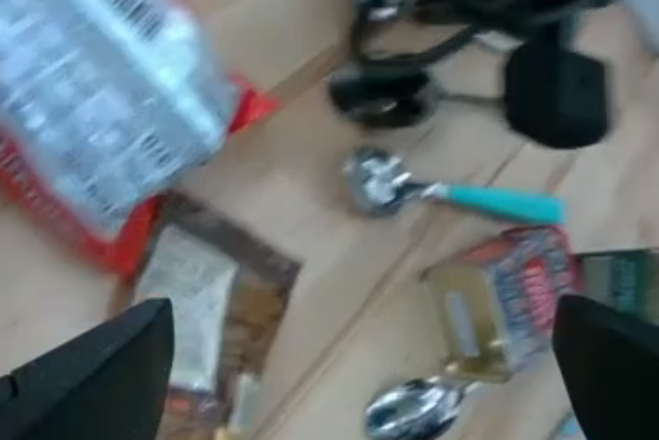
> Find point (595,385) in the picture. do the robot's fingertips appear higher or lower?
In the picture, the robot's fingertips appear higher than point (595,385).
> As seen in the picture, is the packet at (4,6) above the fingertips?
Yep.
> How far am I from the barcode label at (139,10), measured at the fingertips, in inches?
About 6.8 inches straight-line.
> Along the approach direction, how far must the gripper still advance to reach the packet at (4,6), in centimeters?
10.6 centimeters more.
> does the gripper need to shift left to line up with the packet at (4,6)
Yep.
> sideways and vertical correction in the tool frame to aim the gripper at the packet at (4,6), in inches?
Go 4.3 inches to the left and 2.1 inches up.
